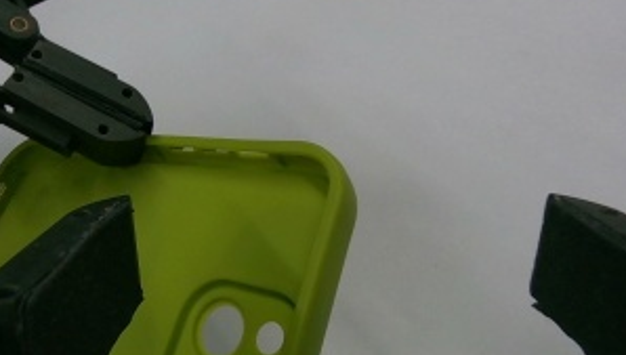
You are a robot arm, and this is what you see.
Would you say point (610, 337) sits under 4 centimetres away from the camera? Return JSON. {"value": false}
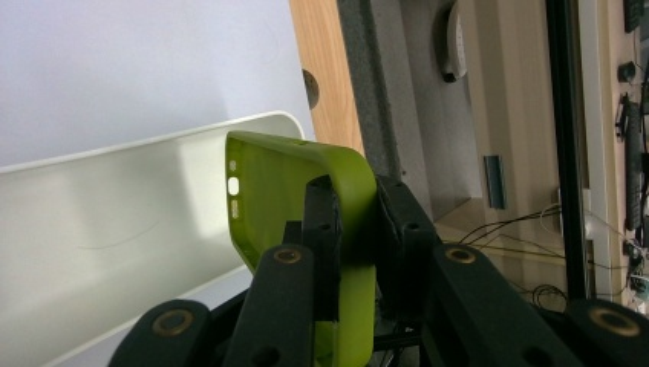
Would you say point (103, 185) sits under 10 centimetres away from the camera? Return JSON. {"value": false}
